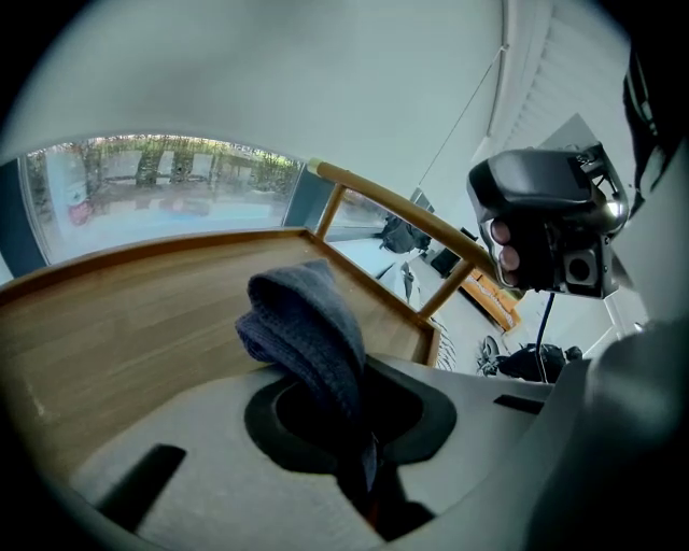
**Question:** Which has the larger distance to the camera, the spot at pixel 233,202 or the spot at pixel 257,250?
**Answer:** spot at pixel 233,202

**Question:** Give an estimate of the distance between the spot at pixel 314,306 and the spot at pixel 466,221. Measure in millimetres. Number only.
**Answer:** 3826

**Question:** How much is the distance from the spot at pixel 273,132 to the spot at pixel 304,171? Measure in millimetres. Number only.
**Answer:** 307

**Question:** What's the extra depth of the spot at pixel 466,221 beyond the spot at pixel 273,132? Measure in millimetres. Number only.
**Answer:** 2498

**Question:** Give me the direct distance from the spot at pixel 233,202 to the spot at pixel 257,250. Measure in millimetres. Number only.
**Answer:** 474

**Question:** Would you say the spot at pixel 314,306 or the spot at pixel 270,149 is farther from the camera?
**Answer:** spot at pixel 270,149

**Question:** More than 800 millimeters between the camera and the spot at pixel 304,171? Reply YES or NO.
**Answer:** NO

